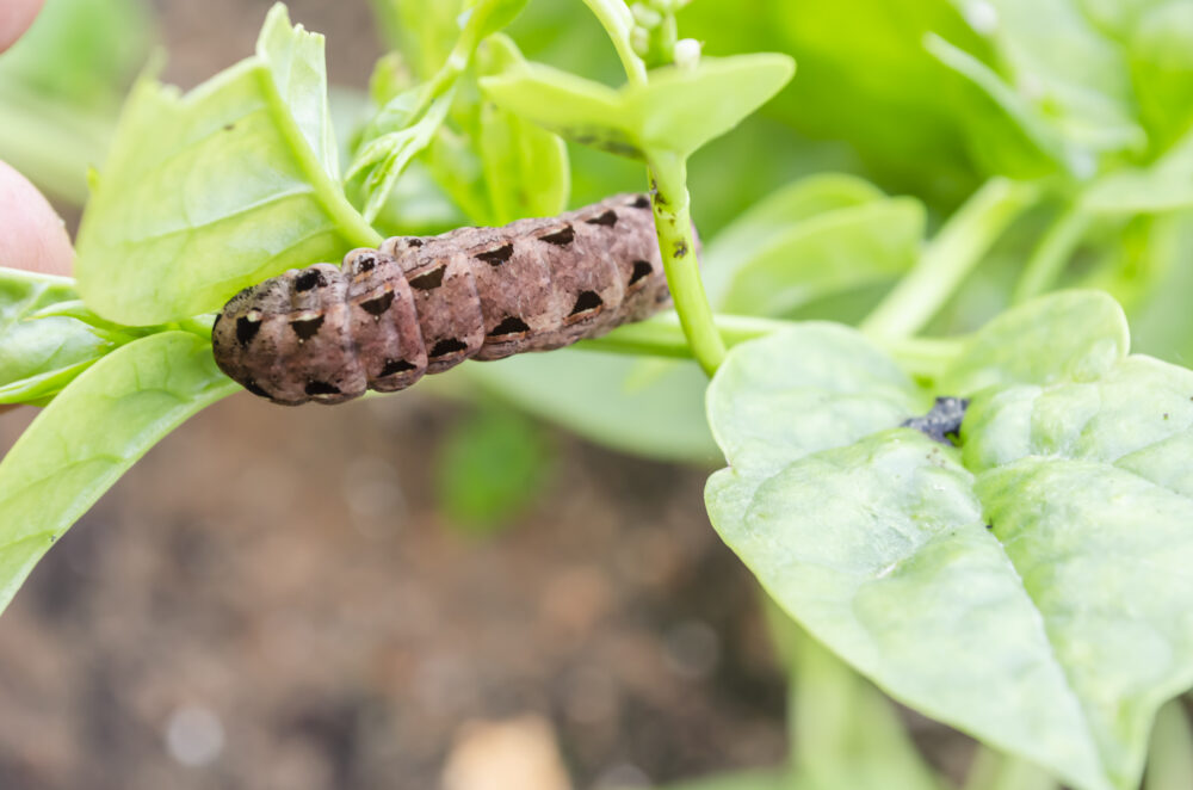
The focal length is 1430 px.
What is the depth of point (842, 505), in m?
0.10
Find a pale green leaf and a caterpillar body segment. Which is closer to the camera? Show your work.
Pale green leaf: pixel (829, 255), depth: about 15.2 cm
Caterpillar body segment: pixel (442, 302), depth: about 11.6 cm
Compare the depths: 11.6 < 15.2
Closer to the camera: caterpillar body segment
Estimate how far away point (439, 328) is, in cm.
11.7
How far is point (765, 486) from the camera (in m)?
0.10
